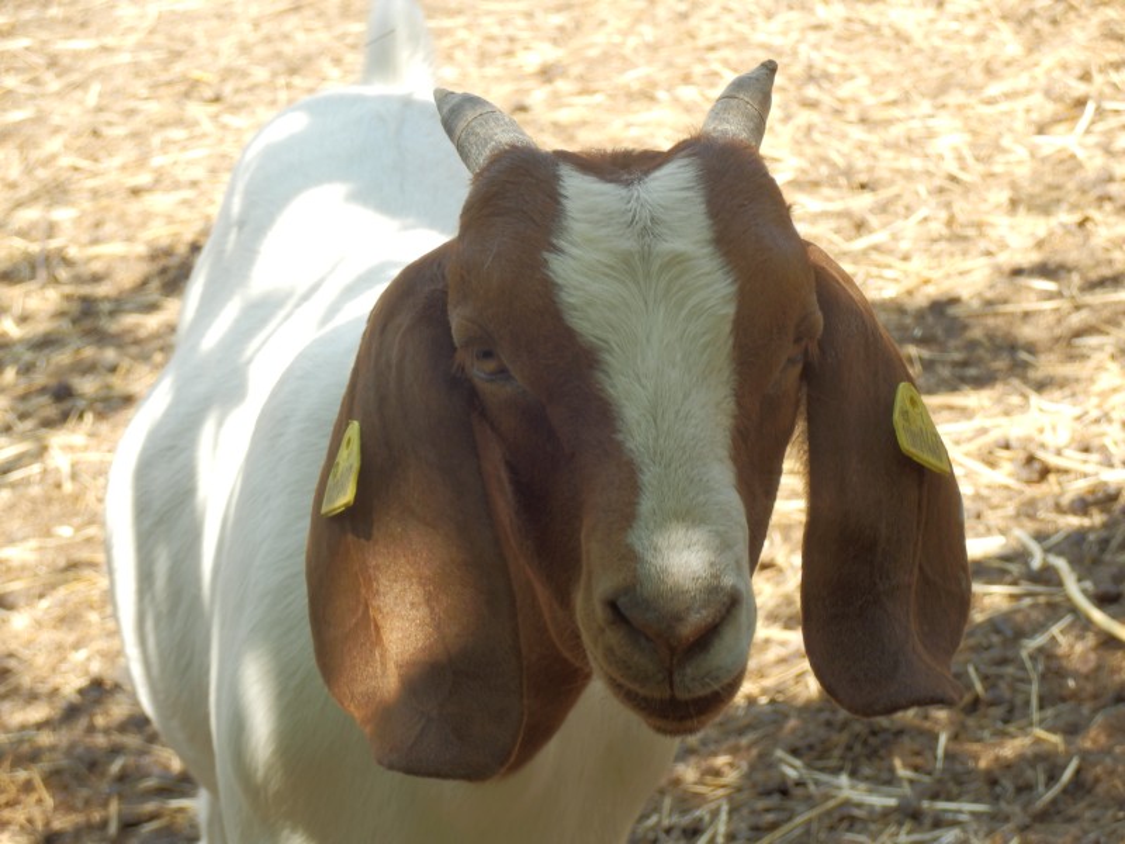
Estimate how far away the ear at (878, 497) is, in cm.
193.0
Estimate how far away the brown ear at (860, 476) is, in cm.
193.0
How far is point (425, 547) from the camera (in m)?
1.845
